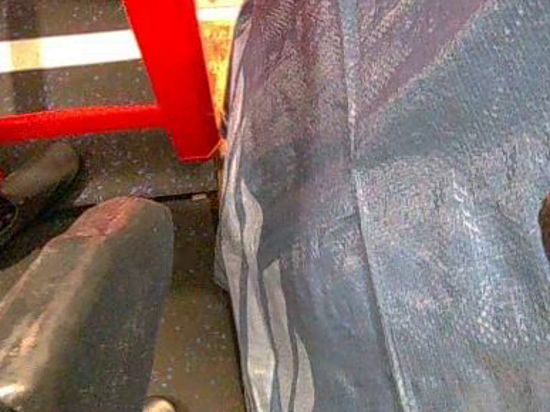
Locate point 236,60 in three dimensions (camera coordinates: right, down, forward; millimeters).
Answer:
(-35, -140, 558)

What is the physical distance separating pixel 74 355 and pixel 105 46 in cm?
87.1

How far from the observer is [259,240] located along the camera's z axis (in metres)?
0.454

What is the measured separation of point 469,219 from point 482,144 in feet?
0.102

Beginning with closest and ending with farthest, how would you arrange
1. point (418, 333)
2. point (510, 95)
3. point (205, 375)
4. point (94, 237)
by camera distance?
point (94, 237), point (510, 95), point (418, 333), point (205, 375)

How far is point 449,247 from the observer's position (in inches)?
9.23

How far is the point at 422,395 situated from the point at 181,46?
443mm

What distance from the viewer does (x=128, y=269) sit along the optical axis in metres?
0.078

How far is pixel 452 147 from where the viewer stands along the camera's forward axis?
0.744ft

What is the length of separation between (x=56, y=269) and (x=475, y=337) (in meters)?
0.195

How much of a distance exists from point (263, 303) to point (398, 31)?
26.6 cm

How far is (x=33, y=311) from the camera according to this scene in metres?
0.065

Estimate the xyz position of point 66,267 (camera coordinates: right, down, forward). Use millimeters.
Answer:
(-25, 7, 71)

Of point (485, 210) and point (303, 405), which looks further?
point (303, 405)

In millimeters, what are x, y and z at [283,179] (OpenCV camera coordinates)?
(7, -18, 403)

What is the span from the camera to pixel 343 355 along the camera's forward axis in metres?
0.332

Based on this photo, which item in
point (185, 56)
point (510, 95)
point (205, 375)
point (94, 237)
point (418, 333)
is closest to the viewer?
point (94, 237)

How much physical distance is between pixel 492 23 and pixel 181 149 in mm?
635

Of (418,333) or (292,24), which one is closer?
(418,333)

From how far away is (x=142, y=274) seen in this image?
83 millimetres

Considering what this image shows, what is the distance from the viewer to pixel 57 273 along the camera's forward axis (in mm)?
70

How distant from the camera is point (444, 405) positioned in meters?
0.248

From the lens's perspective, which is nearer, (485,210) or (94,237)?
(94,237)
